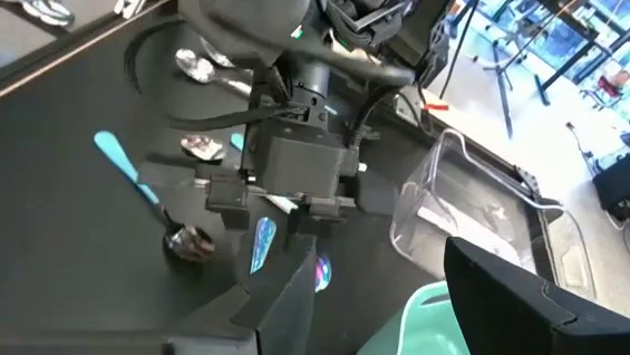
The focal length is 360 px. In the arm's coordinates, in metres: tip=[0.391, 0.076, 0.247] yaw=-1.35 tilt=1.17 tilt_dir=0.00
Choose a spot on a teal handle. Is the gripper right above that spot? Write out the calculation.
Teal handle: pixel (107, 144)
Where the gripper would land: below the picture
Error right in the picture: about -0.167 m
Error up in the picture: about 0.216 m
Picture right, in the arm's axes = (cos(yaw), sin(yaw)) = (cos(-1.35), sin(-1.35)) = (0.219, -0.976)
Picture up, in the arm's axes = (-sin(yaw), cos(yaw)) = (0.976, 0.219)
Move = error right * picture right + error up * picture up = -0.167 * (0.219, -0.976) + 0.216 * (0.976, 0.219) = (0.174, 0.210) m
Goal = tip + move = (0.391, 0.076) + (0.174, 0.210) = (0.565, 0.286) m
Length of the move = sqrt(0.174^2 + 0.210^2) = 0.273 m
Lined up (within 0.02 m)? 0.273 >= 0.02, so no
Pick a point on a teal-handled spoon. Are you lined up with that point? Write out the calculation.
Teal-handled spoon: pixel (190, 245)
Where the gripper would land: below the picture
Error right in the picture: about -0.061 m
Error up in the picture: about 0.129 m
Picture right, in the arm's axes = (cos(yaw), sin(yaw)) = (cos(-1.35), sin(-1.35)) = (0.219, -0.976)
Picture up, in the arm's axes = (-sin(yaw), cos(yaw)) = (0.976, 0.219)
Move = error right * picture right + error up * picture up = -0.061 * (0.219, -0.976) + 0.129 * (0.976, 0.219) = (0.113, 0.088) m
Goal = tip + move = (0.391, 0.076) + (0.113, 0.088) = (0.504, 0.164) m
Length of the move = sqrt(0.113^2 + 0.088^2) = 0.143 m
Lined up (within 0.02 m)? 0.143 >= 0.02, so no
